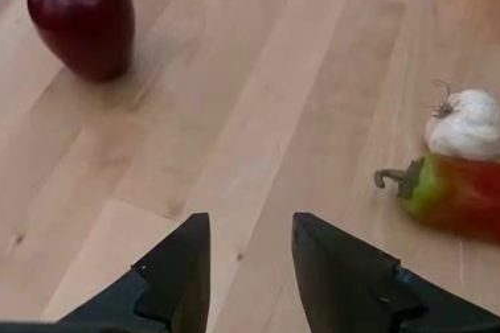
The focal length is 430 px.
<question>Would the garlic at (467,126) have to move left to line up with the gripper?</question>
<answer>Yes.</answer>
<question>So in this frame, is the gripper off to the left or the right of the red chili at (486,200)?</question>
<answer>Left.</answer>
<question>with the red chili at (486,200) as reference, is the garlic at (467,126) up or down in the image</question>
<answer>Up.</answer>
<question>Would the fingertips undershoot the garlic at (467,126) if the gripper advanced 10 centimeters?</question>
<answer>Yes.</answer>
